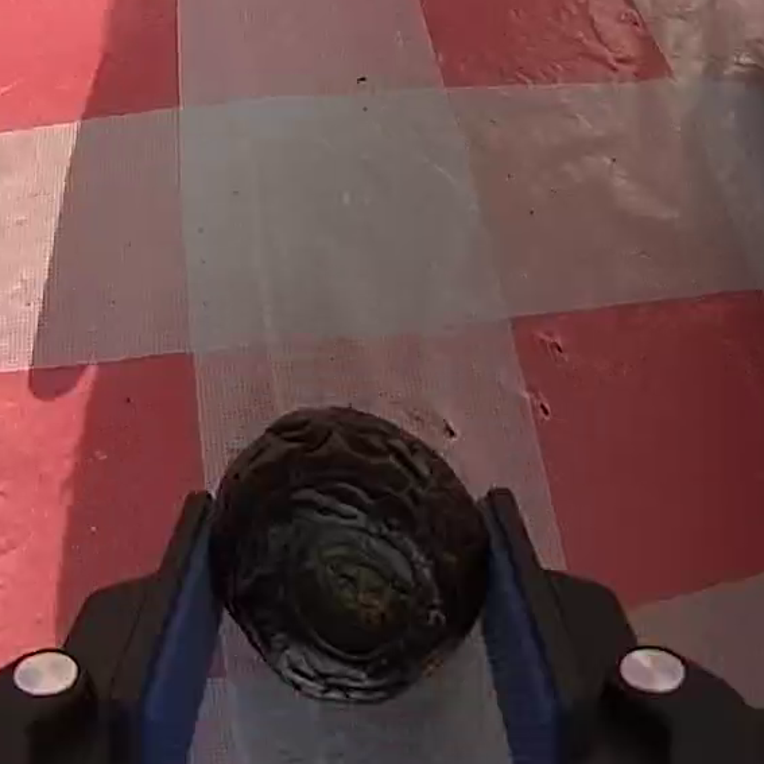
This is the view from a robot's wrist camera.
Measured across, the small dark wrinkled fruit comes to 0.036 m.
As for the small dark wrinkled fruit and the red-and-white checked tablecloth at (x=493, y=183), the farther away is the red-and-white checked tablecloth.
